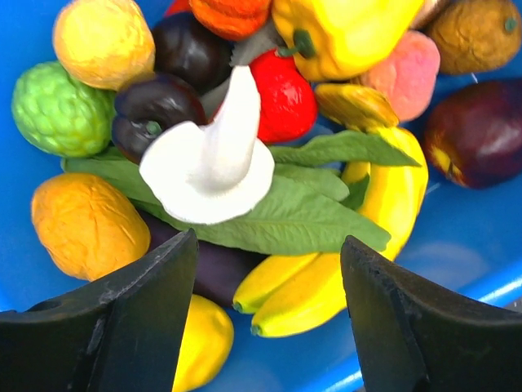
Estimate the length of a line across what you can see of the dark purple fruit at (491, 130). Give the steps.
Real size ~ 6.6 cm
Opposite edges: (469, 85), (514, 175)
Size in pixels = sqrt((514 - 469)**2 + (175 - 85)**2) = 101 px
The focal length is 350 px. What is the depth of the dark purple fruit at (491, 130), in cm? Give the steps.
Distance = focal length * real size / size in pixels = 350 * 6.6 / 101 = 22.9 cm
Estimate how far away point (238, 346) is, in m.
0.266
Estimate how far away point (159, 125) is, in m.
0.211
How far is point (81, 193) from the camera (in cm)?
22.9
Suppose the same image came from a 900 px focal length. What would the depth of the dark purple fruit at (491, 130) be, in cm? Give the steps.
Distance = focal length * real size / size in pixels = 900 * 6.6 / 101 = 58.8 cm
